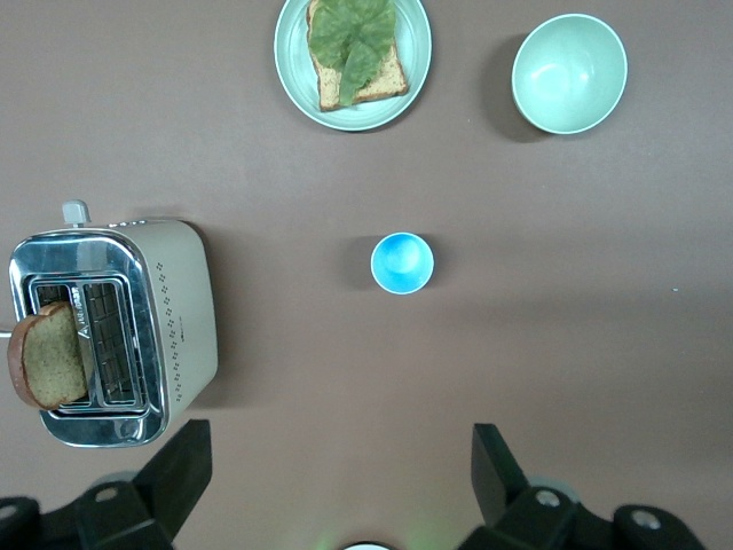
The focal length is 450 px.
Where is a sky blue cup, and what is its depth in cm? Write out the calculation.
Location: (403, 262)
Edge pixels: (371, 263), (433, 263)
Size in the image = 433 - 371 = 62 px
Physical size ≈ 8.3 cm
Distance = focal length · physical size / size in the image = 450 · 8.3 / 62 = 60.2 cm
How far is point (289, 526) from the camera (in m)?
0.722
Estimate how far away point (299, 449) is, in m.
0.694
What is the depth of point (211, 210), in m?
0.626
